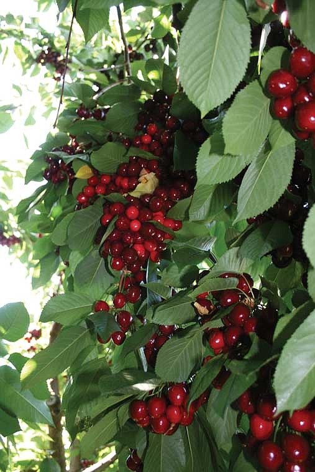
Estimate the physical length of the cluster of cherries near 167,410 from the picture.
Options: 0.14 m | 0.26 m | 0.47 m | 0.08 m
0.08 m
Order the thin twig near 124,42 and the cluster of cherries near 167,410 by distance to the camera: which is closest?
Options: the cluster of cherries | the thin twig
the cluster of cherries
